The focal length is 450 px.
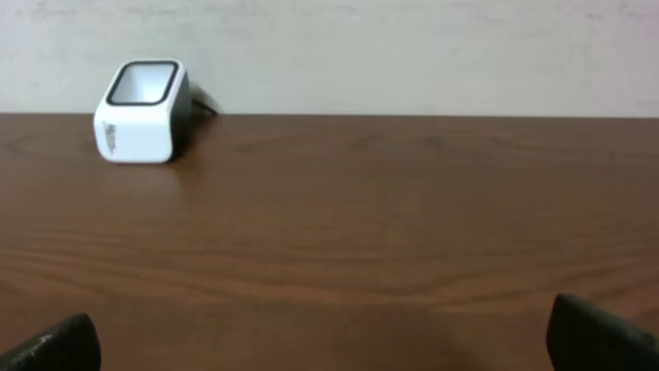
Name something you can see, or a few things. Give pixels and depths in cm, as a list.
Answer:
- pale wall (315,19): 55.2 cm

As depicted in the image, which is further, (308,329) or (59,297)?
(59,297)

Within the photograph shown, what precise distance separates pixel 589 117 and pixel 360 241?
41.2 cm

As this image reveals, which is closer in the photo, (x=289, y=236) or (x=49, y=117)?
(x=289, y=236)

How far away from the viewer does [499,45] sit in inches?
22.00

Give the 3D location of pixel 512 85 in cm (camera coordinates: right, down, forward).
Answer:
(23.7, -13.0, 58.4)

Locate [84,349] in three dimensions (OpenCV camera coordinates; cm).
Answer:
(-4.8, 3.2, 8.4)

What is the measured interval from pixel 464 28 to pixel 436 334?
39.6cm

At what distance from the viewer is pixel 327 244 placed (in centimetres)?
38.1

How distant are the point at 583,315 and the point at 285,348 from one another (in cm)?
23.6

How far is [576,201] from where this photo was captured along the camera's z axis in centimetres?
43.4

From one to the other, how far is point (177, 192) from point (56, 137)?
0.24 meters

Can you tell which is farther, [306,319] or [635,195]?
[635,195]

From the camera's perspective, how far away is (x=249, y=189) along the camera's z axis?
0.46 m

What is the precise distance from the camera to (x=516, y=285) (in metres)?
0.34

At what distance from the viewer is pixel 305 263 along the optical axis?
361mm

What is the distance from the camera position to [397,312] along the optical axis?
318mm

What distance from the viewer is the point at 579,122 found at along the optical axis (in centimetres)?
59.3
